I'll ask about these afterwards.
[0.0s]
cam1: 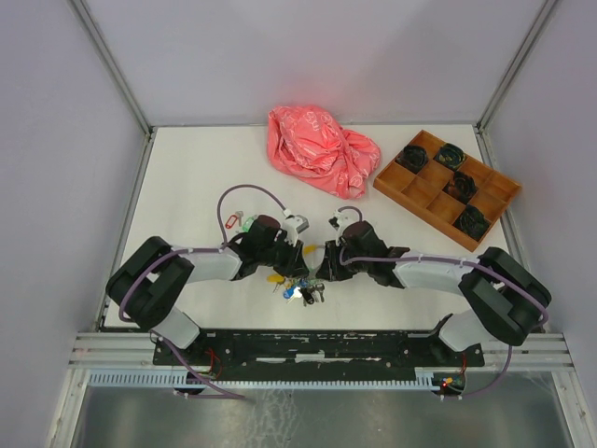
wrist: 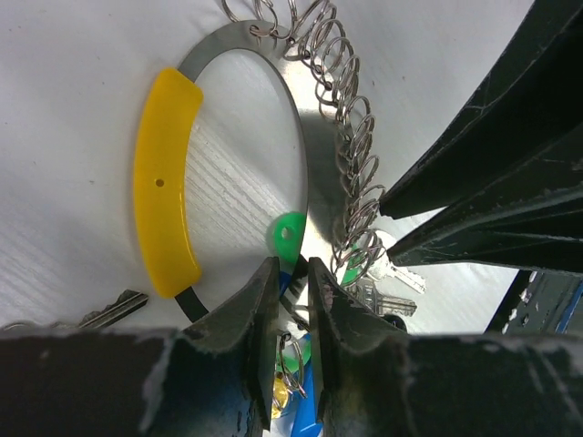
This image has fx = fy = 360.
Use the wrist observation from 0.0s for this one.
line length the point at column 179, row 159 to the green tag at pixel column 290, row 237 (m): 0.056
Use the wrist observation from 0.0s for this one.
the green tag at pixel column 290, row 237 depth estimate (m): 0.156
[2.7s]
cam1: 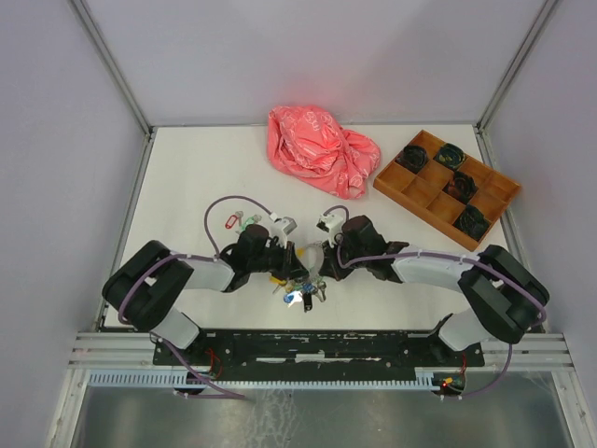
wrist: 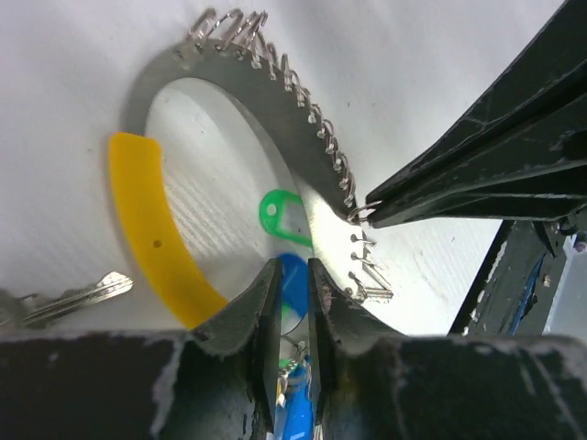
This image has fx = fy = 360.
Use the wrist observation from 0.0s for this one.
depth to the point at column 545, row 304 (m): 0.261
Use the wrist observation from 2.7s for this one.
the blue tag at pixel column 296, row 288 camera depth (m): 0.165
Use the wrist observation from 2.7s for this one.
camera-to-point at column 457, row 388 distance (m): 0.030
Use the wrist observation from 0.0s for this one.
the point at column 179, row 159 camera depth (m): 0.129
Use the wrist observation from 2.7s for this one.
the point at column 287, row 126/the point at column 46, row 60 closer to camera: point at column 46, row 60
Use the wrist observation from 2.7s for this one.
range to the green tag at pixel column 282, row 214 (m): 0.168
